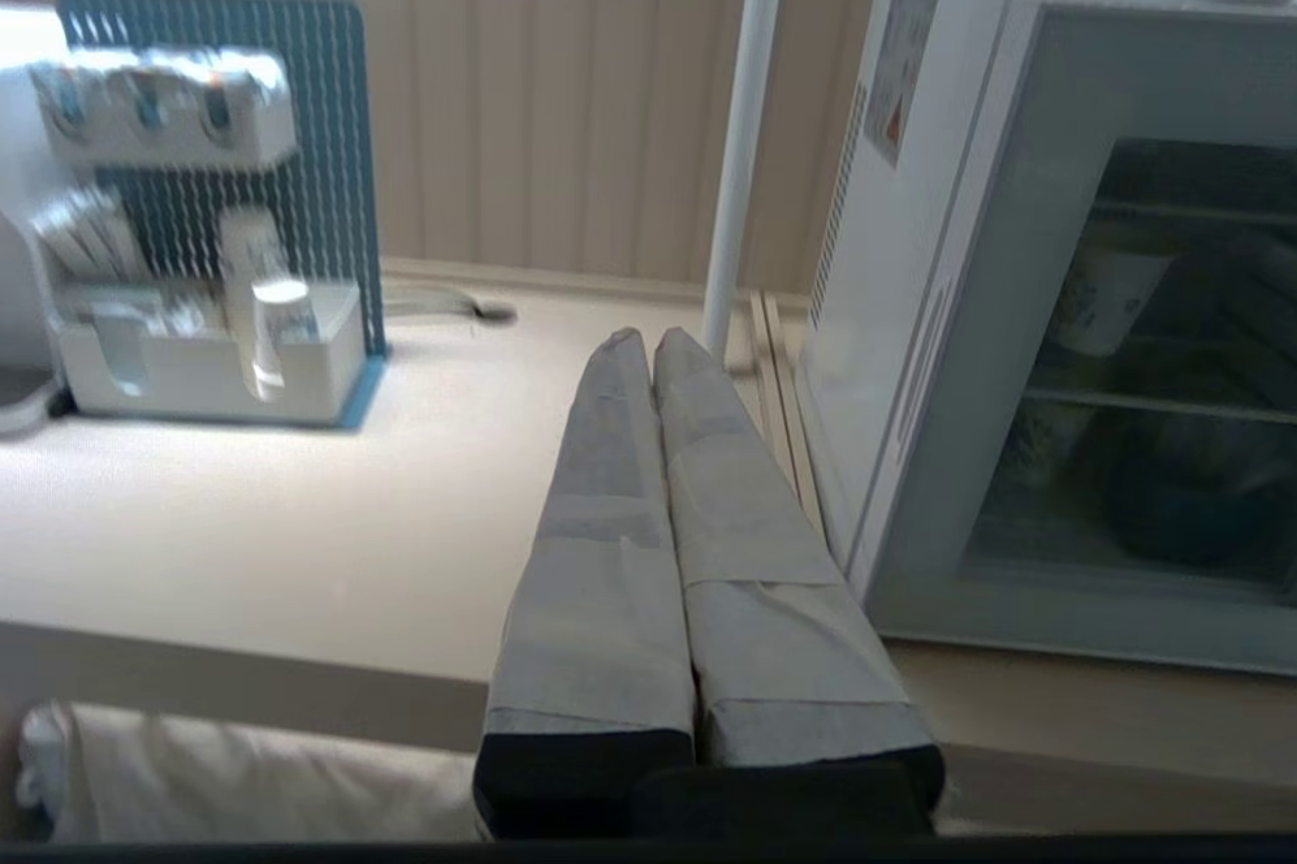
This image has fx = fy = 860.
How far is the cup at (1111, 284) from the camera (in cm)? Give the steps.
True size ≈ 10.0 cm
Edge pixels: (1082, 354), (1136, 228)
Apparent size = √((1136 - 1082)² + (354 - 228)²) = 137 px
Distance from the camera = focal length · true size / apparent size = 860 · 10.0 / 137 = 62.8 cm
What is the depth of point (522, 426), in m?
0.928
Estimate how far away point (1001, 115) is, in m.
0.483
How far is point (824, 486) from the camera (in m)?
0.816
